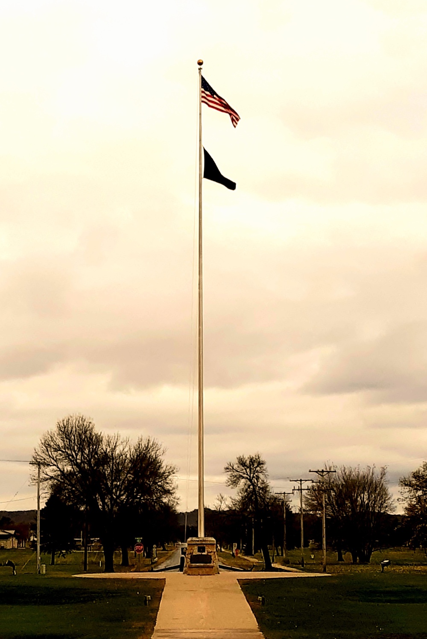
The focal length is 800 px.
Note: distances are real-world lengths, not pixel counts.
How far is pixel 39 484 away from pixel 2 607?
31.3 m

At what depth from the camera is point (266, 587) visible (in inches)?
1009

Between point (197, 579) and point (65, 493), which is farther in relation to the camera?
point (65, 493)

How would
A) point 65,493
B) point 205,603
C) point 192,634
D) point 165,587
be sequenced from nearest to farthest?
point 192,634 < point 205,603 < point 165,587 < point 65,493

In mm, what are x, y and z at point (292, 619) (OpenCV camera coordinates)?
(1849, 6993, 18656)

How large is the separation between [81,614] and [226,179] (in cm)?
1738

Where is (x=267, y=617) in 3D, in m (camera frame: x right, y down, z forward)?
(1.26, 7.01, 18.83)

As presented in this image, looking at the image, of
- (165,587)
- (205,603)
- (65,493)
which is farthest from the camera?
(65,493)

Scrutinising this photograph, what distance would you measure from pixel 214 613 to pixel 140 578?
11.9 meters

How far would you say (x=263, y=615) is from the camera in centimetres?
1902

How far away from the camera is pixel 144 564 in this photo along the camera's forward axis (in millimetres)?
76000

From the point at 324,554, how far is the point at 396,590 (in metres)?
30.1

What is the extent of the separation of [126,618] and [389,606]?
290 inches

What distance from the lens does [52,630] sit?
56.4ft

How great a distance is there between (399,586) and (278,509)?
3297 cm

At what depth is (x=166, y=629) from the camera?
663 inches

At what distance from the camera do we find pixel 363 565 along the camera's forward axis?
5859cm

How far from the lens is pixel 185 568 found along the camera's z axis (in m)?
28.6

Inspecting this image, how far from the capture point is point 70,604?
74.4ft

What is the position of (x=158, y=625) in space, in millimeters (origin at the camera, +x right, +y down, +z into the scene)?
(-1194, 6658, 17391)

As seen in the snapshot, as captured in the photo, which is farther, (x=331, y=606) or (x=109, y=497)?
(x=109, y=497)

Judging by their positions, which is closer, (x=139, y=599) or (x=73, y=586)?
(x=139, y=599)

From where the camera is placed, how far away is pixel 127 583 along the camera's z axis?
92.9ft
